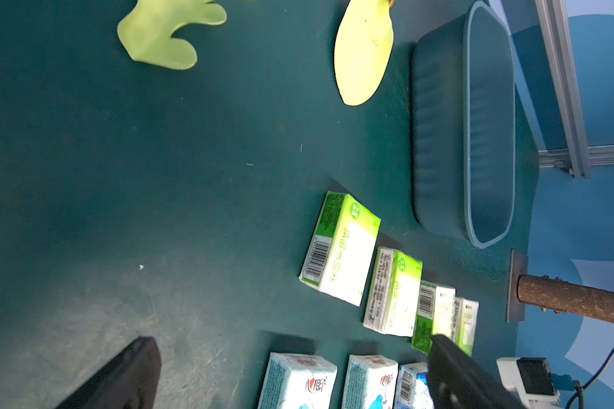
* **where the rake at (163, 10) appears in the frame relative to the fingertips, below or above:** above
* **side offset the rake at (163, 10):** left by 6.9 centimeters
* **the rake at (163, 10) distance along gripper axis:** 10.8 centimeters
